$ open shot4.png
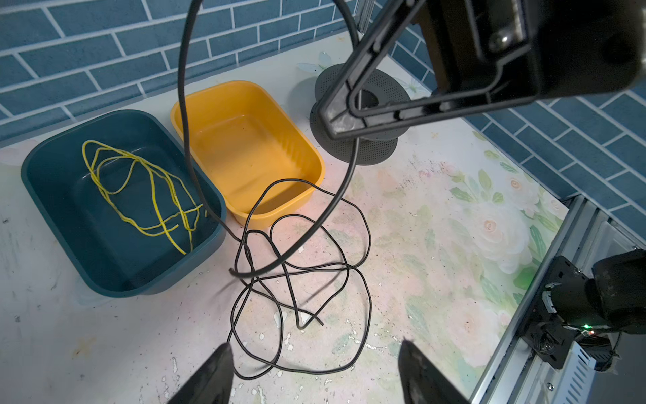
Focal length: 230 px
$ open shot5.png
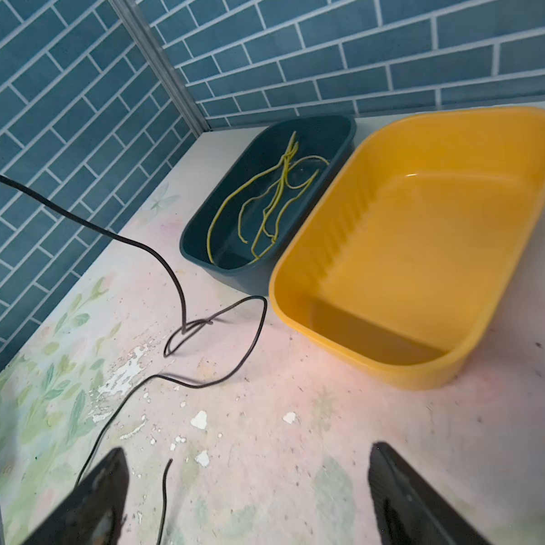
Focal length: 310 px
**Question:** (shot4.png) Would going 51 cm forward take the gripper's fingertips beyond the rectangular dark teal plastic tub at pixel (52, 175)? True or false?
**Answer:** true

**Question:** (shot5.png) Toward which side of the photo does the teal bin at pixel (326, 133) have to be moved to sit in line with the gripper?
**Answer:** left

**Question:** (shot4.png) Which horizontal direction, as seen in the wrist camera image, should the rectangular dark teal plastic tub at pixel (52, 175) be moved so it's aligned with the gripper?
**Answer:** right

